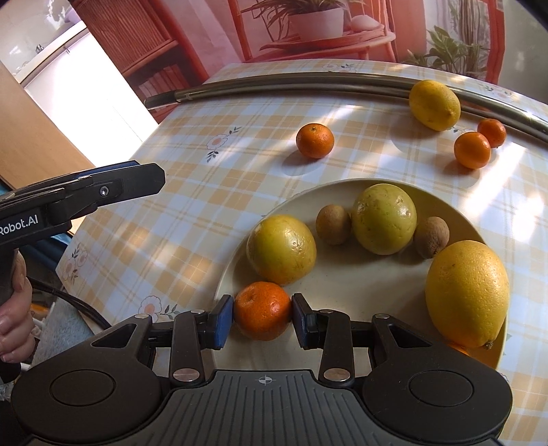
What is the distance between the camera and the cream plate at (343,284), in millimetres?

171 mm

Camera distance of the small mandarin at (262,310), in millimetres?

125 mm

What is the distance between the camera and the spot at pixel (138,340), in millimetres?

69 mm

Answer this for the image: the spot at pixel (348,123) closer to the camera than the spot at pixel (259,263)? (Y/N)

N

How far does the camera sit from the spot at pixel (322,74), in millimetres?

288 mm

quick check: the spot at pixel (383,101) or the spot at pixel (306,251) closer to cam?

the spot at pixel (306,251)

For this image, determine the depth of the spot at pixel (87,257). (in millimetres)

308 mm

